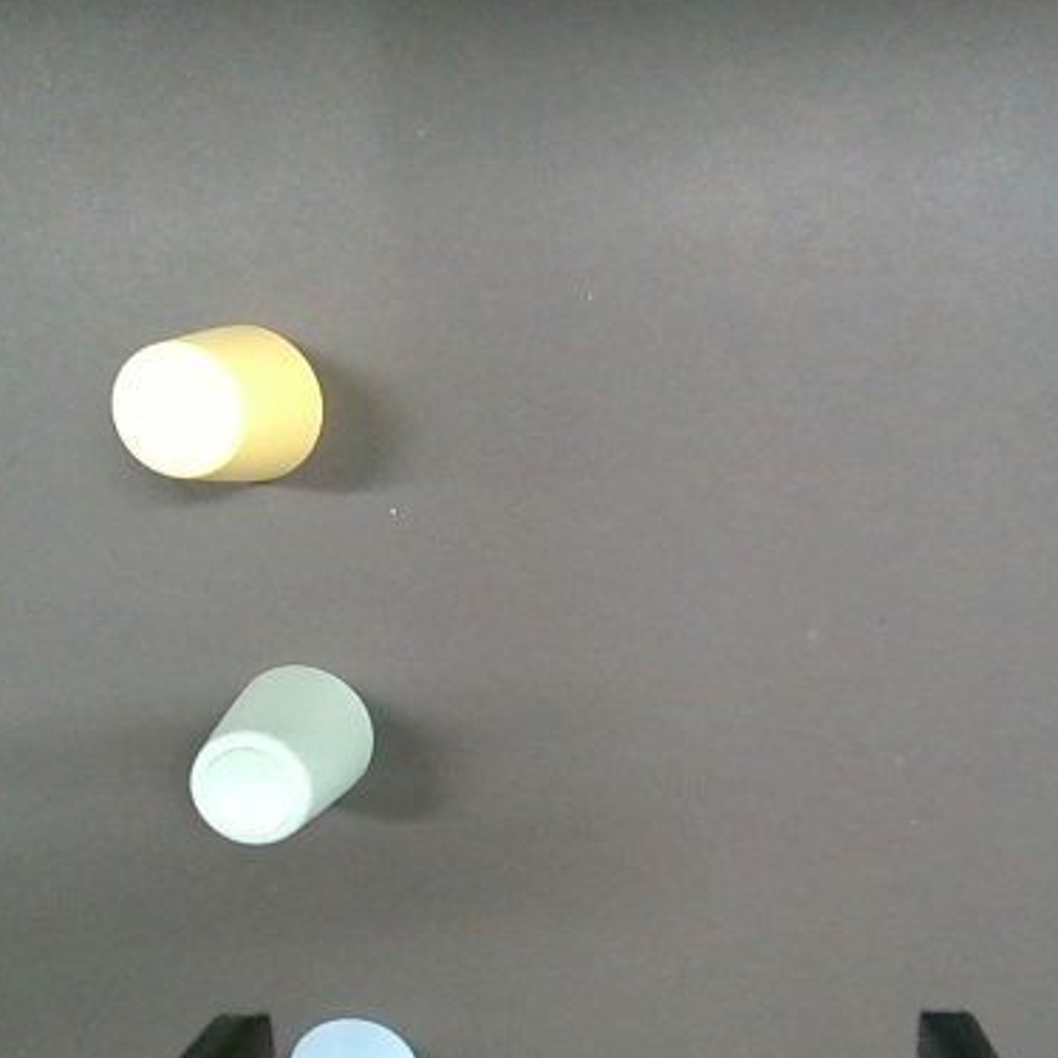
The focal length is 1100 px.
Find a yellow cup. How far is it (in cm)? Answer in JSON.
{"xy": [222, 405], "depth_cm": 46.1}
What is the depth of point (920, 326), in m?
0.535
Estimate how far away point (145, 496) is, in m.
0.552
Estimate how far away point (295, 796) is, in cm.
50.5
